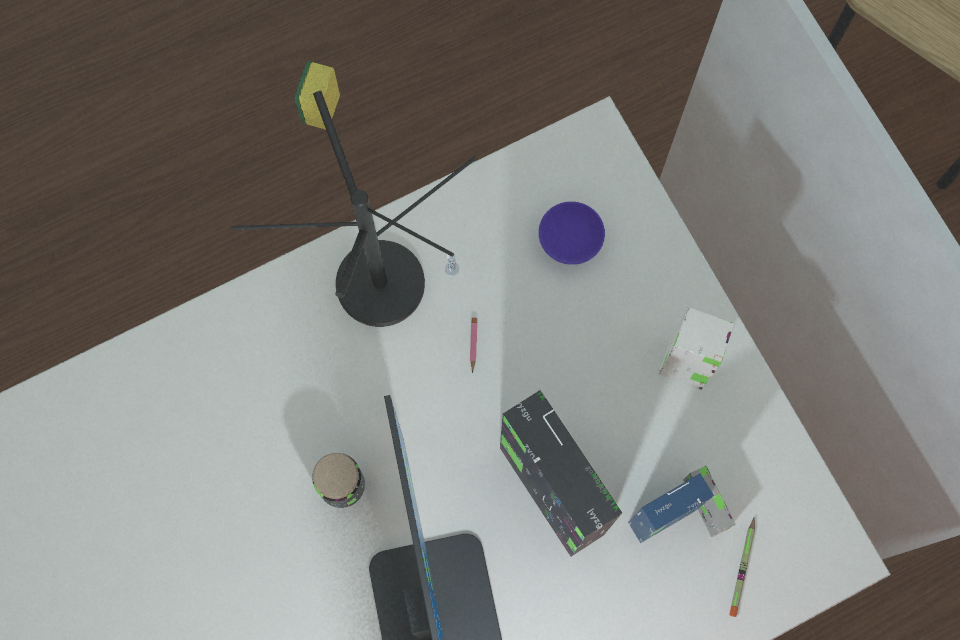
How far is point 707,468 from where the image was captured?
200.9 cm

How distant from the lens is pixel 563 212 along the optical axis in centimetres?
217.0

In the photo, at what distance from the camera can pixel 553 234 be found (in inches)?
85.41

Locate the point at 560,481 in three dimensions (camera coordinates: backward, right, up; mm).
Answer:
(-1798, 104, -209)

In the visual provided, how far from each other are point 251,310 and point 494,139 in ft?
3.98

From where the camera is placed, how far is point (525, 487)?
6.794 feet

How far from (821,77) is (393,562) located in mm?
923

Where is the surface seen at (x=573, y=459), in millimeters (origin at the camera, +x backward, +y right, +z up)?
(-1806, 122, -182)

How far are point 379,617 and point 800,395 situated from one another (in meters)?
1.05

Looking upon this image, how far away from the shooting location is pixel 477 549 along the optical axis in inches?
80.28

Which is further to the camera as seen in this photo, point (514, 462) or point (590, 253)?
point (590, 253)

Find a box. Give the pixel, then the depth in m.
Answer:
[714,507], 1.994 m

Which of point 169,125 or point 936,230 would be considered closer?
point 936,230

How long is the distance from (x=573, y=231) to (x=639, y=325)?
0.593 ft

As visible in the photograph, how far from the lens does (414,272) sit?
2.14 m

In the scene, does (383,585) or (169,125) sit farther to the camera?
(169,125)

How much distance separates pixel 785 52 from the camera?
2001 millimetres

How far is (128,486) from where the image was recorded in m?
2.07
